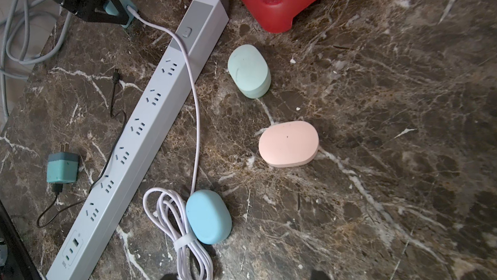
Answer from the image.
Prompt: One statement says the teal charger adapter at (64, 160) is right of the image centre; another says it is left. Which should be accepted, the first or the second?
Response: the second

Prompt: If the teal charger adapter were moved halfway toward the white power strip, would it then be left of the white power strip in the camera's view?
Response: yes

